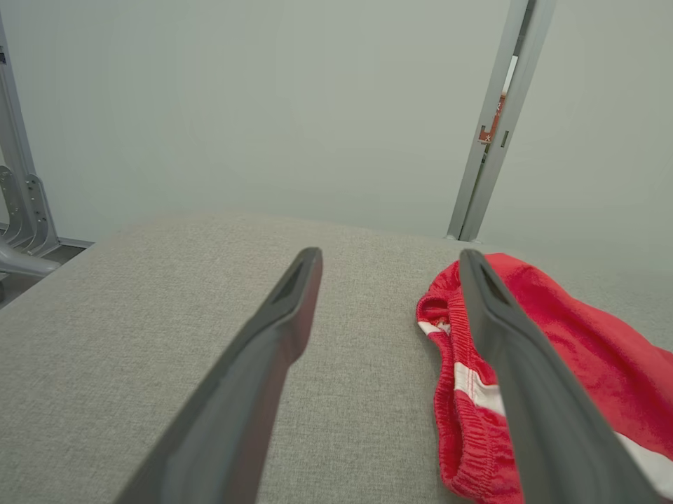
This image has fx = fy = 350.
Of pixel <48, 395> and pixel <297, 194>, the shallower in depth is pixel <48, 395>.
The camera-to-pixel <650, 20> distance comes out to 0.537 meters.
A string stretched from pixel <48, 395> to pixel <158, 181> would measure 0.672 meters.
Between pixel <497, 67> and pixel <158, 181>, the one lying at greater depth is pixel <158, 181>.
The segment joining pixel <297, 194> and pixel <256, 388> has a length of 0.750 meters.
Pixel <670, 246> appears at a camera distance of 0.743 meters.
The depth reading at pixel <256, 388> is 0.068 meters.
